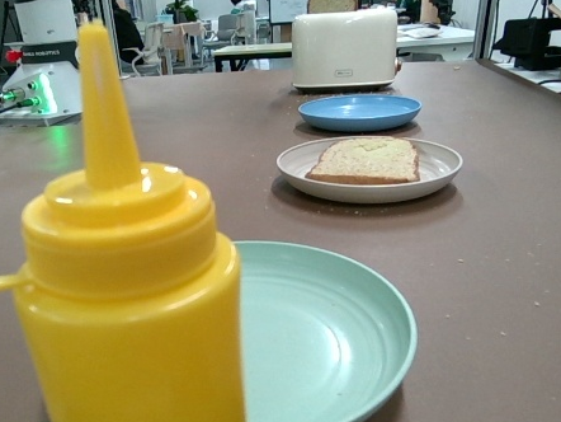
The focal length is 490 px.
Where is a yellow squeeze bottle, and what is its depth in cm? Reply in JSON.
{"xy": [126, 303], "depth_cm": 8.6}
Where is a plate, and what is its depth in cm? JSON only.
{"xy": [326, 324], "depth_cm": 30.4}
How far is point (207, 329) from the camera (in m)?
0.09
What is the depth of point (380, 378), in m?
0.25
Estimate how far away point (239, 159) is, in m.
0.67
